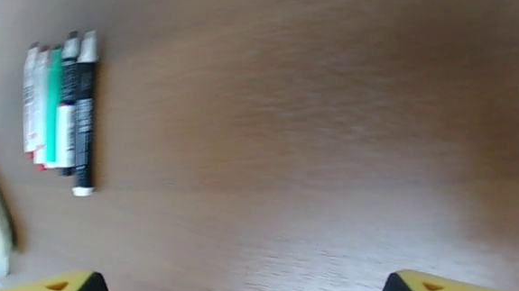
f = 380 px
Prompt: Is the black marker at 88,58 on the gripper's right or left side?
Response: left

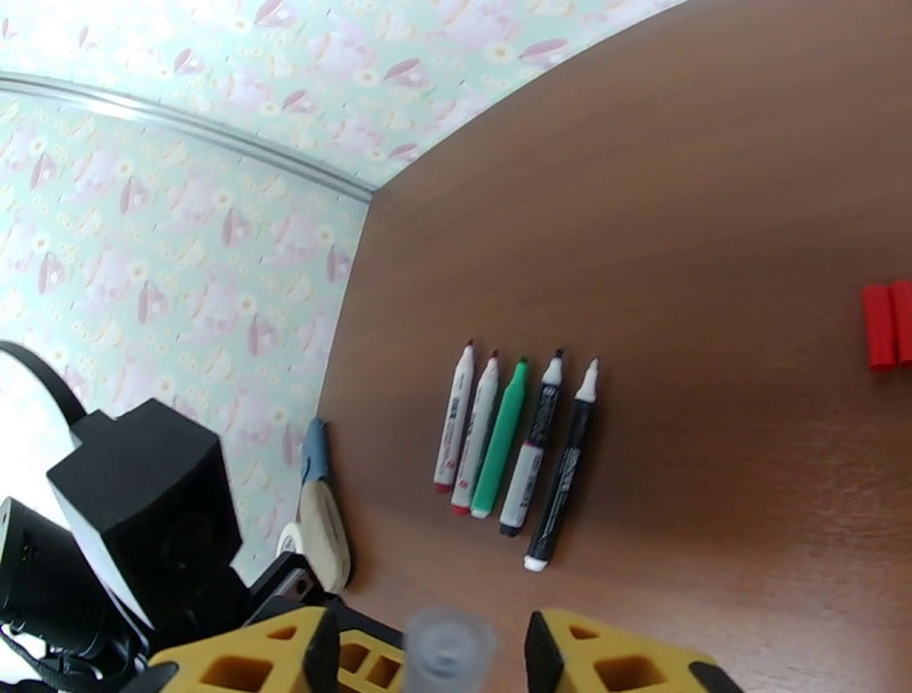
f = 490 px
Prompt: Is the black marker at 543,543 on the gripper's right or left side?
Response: right

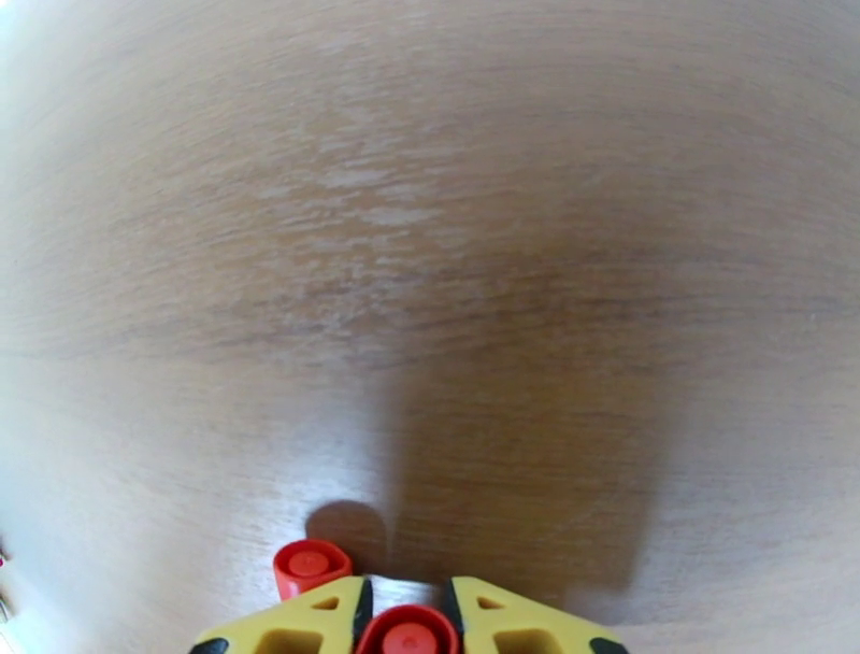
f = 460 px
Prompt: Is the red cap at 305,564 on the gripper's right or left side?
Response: left

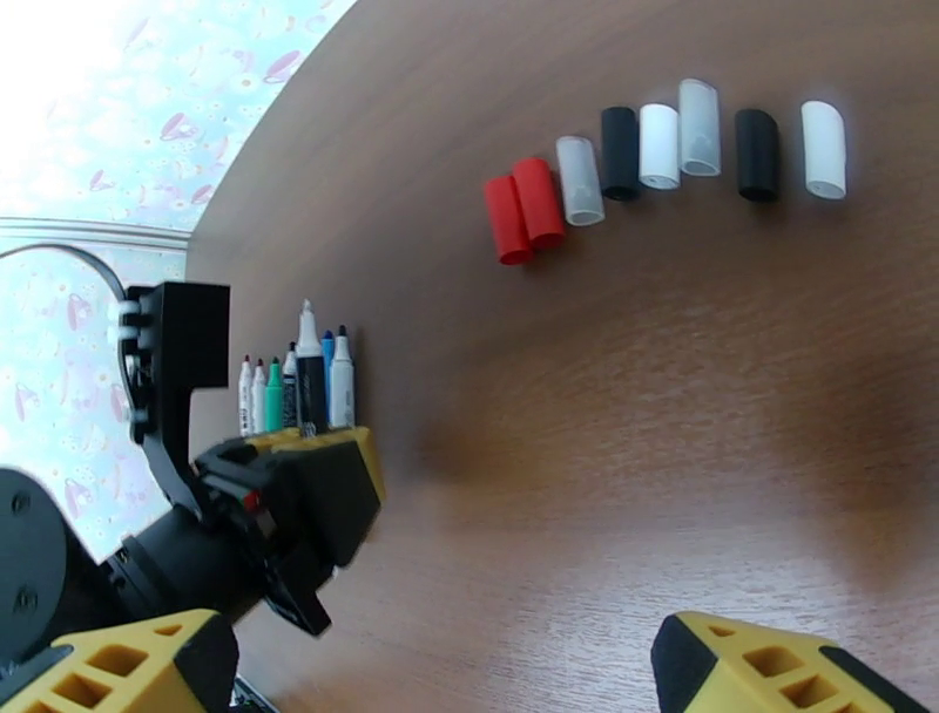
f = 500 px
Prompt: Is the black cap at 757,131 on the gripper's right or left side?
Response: right

